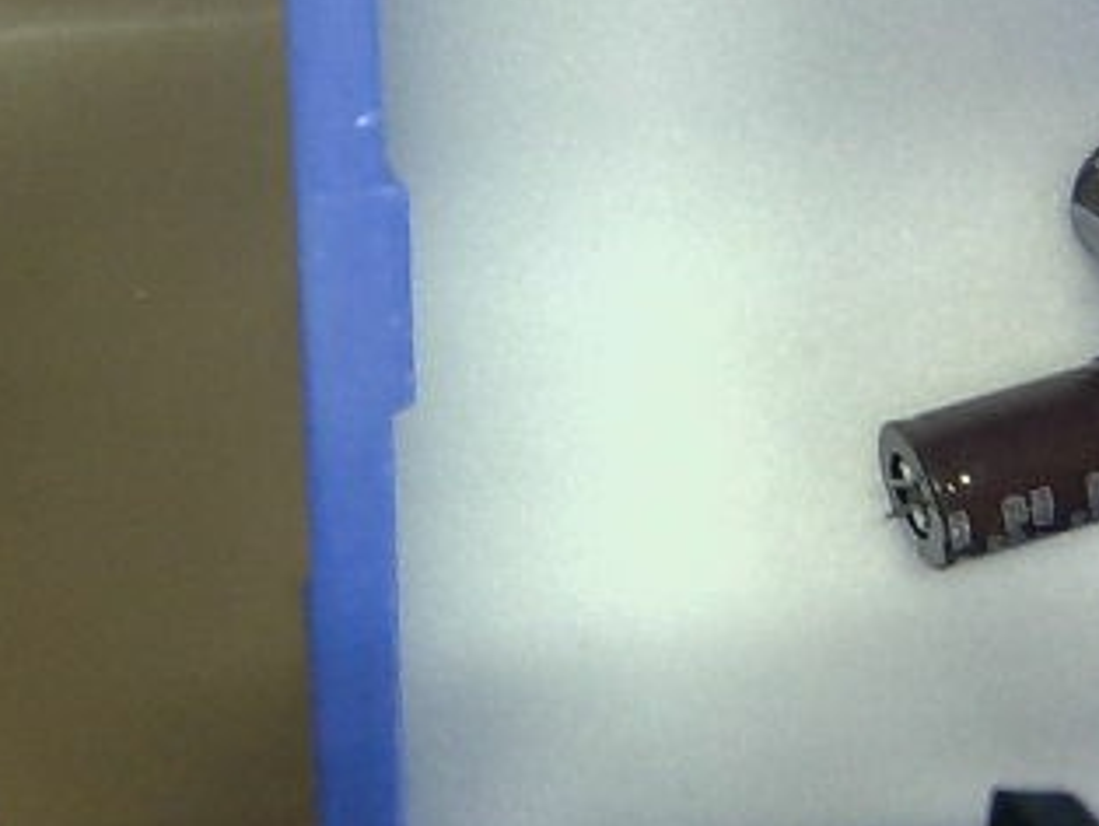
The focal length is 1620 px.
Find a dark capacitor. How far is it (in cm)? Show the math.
Pixel: (1097, 442)
Opposite edges: (1019, 386), (1062, 530)
Apparent span = sqrt((1062 - 1019)**2 + (530 - 386)**2) = 150 px
Real span ~ 2.8 cm
Distance from the camera = focal length * real span / apparent span = 1620 * 2.8 / 150 = 30.2 cm
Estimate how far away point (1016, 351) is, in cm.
31.7
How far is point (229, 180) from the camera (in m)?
0.310
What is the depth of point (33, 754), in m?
0.328
